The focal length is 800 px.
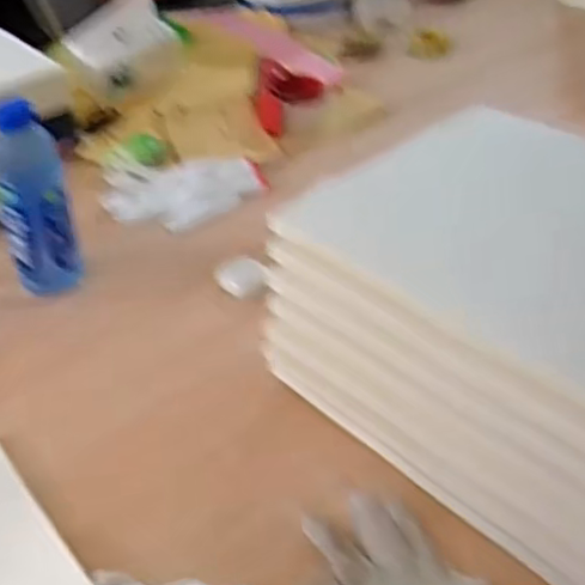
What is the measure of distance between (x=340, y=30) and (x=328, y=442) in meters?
0.947

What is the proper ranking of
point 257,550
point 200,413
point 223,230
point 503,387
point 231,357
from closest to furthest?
point 503,387, point 257,550, point 200,413, point 231,357, point 223,230

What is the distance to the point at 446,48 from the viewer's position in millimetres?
1306

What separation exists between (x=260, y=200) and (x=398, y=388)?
412 millimetres

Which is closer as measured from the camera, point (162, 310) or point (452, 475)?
point (452, 475)

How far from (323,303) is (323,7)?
963mm

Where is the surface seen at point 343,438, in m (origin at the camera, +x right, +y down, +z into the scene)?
(0.038, 0.112, 0.627)

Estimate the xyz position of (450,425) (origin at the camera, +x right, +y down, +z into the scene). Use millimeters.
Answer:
(104, 88, 548)

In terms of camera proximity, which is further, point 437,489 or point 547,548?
point 437,489

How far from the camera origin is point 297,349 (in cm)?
64.3

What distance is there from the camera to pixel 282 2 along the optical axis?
139.8 centimetres

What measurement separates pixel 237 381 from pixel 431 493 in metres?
0.190

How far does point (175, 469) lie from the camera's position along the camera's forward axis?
611 millimetres

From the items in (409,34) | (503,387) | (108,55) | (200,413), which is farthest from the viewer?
(409,34)

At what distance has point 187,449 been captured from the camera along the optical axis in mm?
628

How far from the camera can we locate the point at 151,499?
0.595 m

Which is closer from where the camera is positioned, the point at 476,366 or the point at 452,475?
the point at 476,366

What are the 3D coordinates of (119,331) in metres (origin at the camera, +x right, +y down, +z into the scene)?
(-0.172, 0.039, 0.781)

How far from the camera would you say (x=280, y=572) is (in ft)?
1.834

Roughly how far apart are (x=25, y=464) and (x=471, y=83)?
0.954m

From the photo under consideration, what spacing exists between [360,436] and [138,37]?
0.731 metres

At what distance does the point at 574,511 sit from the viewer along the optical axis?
0.503 metres

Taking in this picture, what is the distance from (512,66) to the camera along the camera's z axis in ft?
4.113
